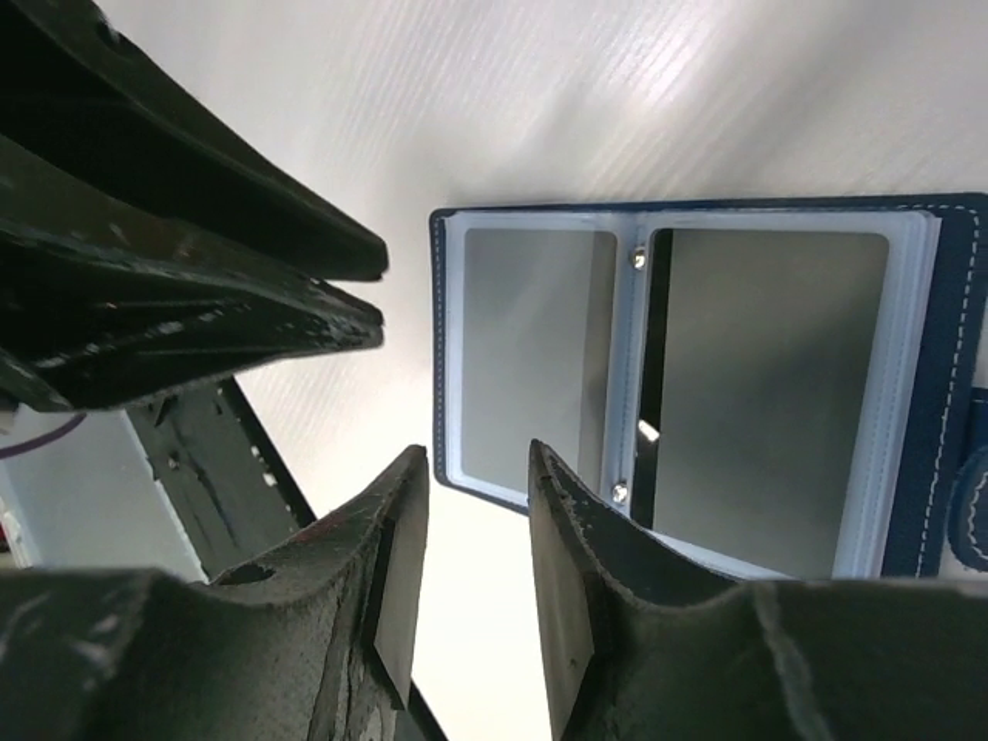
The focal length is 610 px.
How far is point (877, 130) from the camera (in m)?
0.134
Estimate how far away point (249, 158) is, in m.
0.144
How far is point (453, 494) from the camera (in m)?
0.238
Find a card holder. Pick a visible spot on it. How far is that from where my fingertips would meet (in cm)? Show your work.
Where the fingertips would meet: at (478, 458), depth ~ 14.9 cm
Card holder: at (527, 278), depth ~ 19.1 cm
Forward = object depth - fingertip depth = 19.1 - 14.9 = 4.2 cm
Right of the fingertips ~ 1.4 cm
Down from the fingertips ~ -5.1 cm
Straight-line distance = sqrt(forward**2 + right**2 + down**2) = sqrt(4.2**2 + 1.4**2 + (-5.1)**2) = 6.8 cm
